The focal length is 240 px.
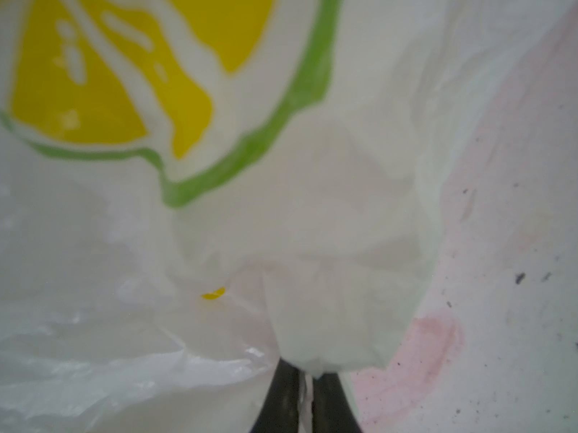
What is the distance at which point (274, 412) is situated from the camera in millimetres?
62

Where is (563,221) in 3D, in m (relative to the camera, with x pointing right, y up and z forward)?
(0.107, -0.002, 0.088)

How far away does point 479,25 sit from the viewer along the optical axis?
6.9 cm

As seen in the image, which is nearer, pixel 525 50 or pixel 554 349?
pixel 525 50

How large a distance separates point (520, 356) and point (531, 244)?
5.5 cm

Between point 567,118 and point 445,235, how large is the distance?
0.05 m

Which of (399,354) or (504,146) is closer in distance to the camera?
(504,146)

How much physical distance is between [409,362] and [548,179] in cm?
9.3

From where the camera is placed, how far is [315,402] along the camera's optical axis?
6.6 centimetres

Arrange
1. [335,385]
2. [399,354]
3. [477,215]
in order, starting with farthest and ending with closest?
[399,354]
[477,215]
[335,385]

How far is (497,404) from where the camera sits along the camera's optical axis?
119mm

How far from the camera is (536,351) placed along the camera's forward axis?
107 millimetres

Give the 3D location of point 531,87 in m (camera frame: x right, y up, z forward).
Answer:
(0.081, 0.040, 0.075)

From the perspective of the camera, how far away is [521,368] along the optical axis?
0.11 m

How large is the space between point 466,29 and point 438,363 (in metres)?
0.13

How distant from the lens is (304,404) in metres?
0.07

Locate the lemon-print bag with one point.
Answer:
[339, 224]

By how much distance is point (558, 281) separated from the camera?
0.314 ft
